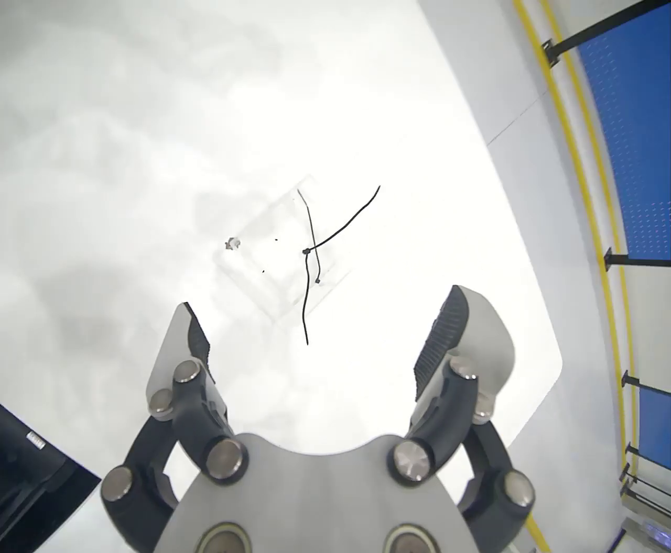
Checking: how far is the small grey scrap at <231, 243> from my camera right now in cm? Answer in JSON.
Answer: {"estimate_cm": 24.4}
Quick one: depth of pixel <47, 311> in cm? Answer in JSON.
Answer: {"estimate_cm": 19.2}
what is distance of pixel <393, 532> to the camera
Give it in cm. Answer in JSON.
Answer: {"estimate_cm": 4.5}
Which would the camera see as farther away: pixel <371, 208> or pixel <594, 448>? Answer in JSON.
Answer: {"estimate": "pixel <594, 448>"}
